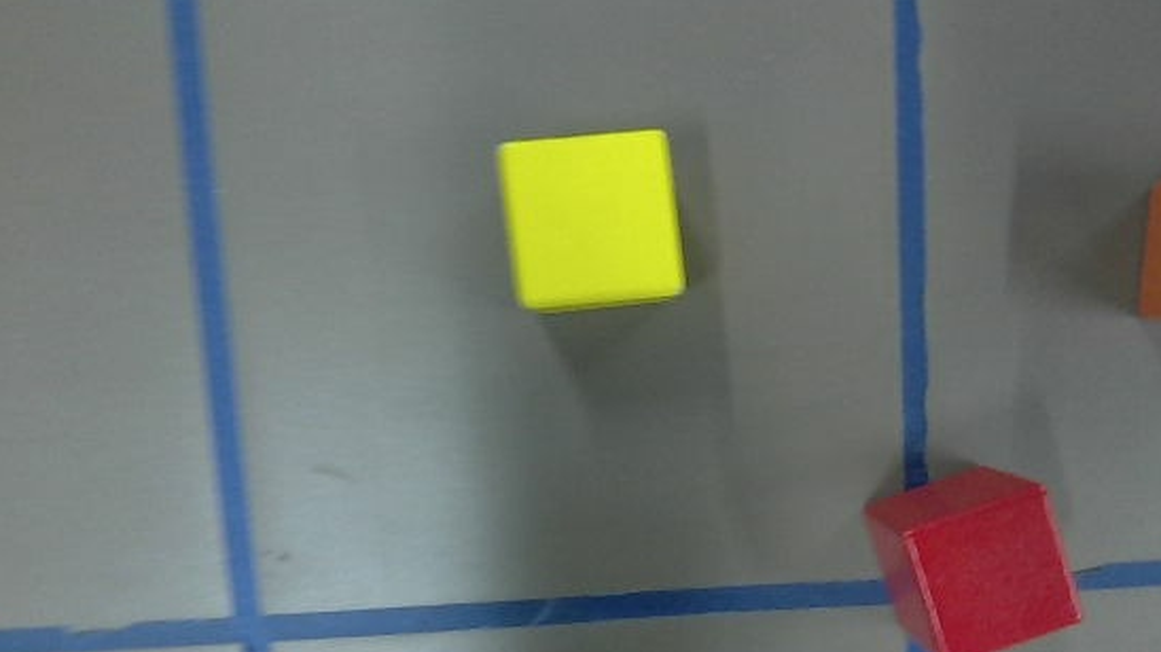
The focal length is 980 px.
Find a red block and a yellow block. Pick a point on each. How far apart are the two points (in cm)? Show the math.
Red block: pixel (967, 545), depth ~ 31.2 cm
Yellow block: pixel (592, 212), depth ~ 29.3 cm
Gap across the image ~ 15.5 cm
Depth gap = 31.2 - 29.3 = 1.9 cm
Straight-line distance = sqrt(gap across the image**2 + depth gap**2) = sqrt(15.5**2 + 1.9**2) = 15.6 cm
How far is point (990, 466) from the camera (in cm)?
36.1
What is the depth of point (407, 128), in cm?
33.4
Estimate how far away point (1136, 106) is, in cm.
35.0
